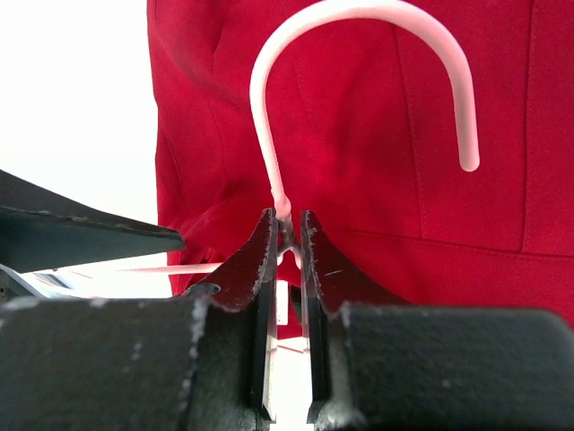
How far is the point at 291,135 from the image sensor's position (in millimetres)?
222

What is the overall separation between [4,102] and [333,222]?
0.35 meters

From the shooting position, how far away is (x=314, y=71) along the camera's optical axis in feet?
0.67

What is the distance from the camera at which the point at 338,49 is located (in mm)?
195

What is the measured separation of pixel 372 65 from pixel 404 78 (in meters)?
0.02

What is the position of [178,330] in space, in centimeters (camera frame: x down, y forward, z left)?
(1.1, 3.5, 1.1)

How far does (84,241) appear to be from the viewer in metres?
0.16

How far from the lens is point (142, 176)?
28.7 centimetres

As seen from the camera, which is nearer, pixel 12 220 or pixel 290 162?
pixel 12 220

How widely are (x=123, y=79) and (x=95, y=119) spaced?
0.145ft

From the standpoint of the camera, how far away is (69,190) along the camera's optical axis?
31.2 cm

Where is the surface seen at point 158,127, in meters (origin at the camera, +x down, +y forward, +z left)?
(-0.072, 0.280, 0.107)

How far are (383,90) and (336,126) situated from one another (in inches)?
1.32

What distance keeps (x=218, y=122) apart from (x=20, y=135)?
22.3 cm

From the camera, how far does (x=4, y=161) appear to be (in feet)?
1.11

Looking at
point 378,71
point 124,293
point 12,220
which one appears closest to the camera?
point 12,220

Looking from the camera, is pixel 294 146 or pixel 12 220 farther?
pixel 294 146

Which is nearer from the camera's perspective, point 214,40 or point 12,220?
point 12,220

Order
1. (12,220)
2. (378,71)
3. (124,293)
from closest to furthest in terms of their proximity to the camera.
(12,220) < (378,71) < (124,293)

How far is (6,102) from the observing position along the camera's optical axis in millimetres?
336

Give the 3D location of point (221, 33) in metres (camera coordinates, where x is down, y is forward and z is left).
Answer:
(-0.115, 0.219, 0.044)

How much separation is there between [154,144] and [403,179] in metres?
0.20

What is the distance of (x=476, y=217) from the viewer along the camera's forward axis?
0.18 m
